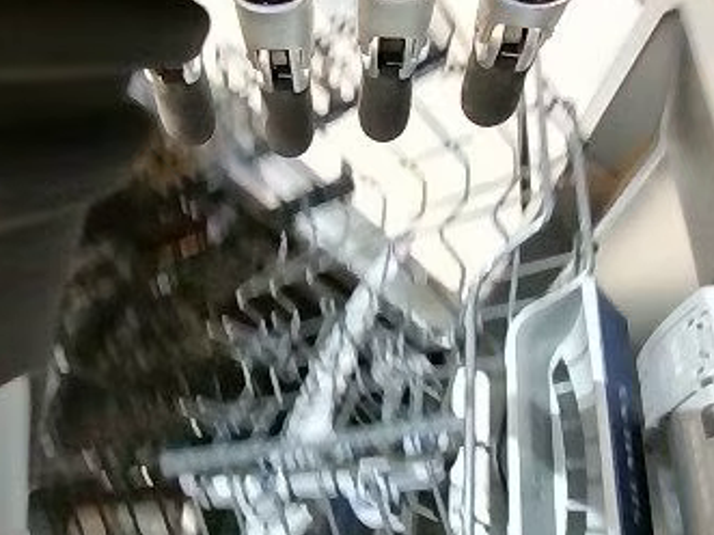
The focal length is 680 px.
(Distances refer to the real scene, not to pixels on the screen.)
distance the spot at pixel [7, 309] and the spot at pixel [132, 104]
22 millimeters
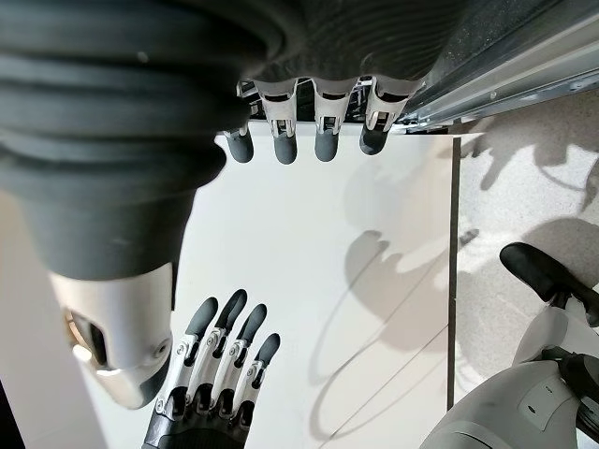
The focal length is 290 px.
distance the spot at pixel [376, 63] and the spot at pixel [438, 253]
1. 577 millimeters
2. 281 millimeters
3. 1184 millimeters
1.
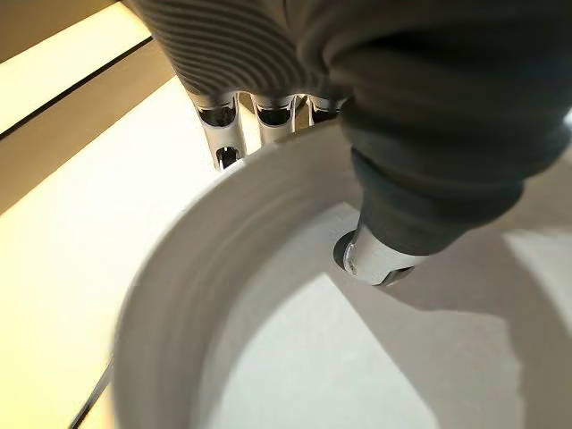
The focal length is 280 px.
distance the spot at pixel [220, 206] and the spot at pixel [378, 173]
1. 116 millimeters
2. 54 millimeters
2.
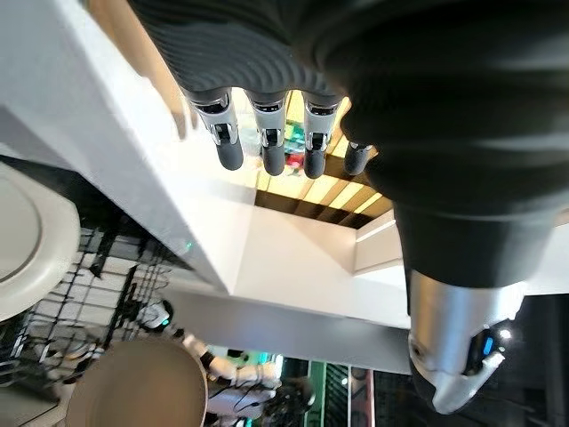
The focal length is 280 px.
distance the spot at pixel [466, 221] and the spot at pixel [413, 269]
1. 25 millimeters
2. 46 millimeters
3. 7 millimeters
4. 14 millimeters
1.
